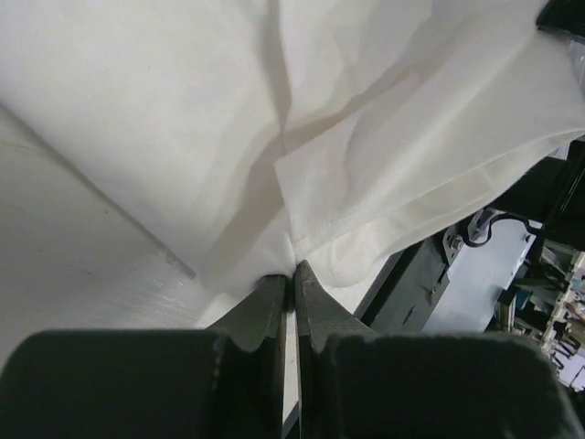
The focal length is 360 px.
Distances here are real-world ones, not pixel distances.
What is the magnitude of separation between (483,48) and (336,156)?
83 millimetres

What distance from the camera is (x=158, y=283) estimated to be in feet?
0.448

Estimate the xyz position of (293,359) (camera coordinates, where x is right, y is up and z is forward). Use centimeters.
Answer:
(0.0, -8.6, 22.8)

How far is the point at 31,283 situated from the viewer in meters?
0.104

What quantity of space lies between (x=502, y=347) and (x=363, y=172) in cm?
13.7

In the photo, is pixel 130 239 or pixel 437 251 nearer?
pixel 130 239

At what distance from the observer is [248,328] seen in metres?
0.078

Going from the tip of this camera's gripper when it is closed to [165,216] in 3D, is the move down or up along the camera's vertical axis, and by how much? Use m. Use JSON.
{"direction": "up", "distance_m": 0.020}

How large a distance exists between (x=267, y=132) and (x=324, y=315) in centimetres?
7.8

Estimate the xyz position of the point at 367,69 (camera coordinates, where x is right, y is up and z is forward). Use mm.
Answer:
(32, 68, 156)

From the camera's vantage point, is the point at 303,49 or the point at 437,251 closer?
the point at 303,49

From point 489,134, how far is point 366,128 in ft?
0.196

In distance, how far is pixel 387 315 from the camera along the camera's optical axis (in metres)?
0.320

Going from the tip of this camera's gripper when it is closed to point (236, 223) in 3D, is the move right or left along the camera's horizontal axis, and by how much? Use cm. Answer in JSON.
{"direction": "left", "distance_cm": 2.1}

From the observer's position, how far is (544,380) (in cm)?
3.1

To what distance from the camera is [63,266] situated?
0.109 metres

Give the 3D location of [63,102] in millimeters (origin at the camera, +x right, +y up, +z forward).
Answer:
(-59, 31, 91)

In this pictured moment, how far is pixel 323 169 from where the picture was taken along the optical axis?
0.151 meters

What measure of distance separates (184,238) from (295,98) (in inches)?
2.68

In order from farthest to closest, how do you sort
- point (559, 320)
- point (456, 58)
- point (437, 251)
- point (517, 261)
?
point (559, 320), point (517, 261), point (437, 251), point (456, 58)

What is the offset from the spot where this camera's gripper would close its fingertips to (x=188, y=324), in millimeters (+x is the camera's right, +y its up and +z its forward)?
(-44, -26, 6)

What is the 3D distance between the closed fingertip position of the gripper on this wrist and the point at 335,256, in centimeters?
4.2

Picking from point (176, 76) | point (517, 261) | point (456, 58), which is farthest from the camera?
point (517, 261)

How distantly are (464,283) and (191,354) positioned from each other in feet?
1.666

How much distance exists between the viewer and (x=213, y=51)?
0.112 meters

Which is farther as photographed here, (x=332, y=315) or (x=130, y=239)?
(x=130, y=239)

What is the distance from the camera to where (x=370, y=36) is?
0.150 meters
